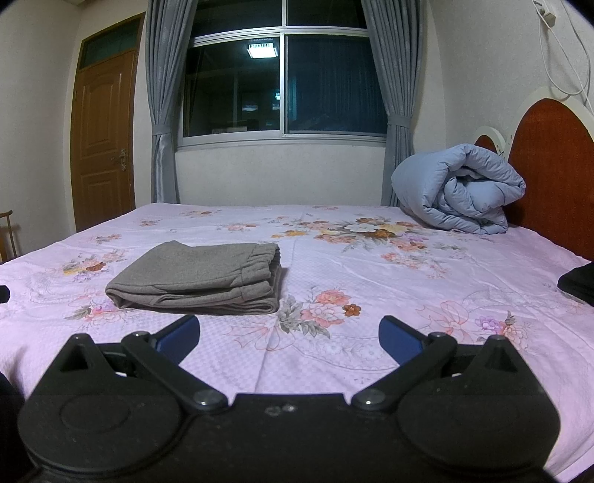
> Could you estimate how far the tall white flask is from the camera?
I'd need a view that shows the tall white flask, and this one doesn't.
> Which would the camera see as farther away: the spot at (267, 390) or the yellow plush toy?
I don't see the yellow plush toy anywhere in the frame.
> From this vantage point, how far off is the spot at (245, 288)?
40.5 cm
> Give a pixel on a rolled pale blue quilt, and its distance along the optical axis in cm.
(457, 190), 84.4 cm
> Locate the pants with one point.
(197, 279)
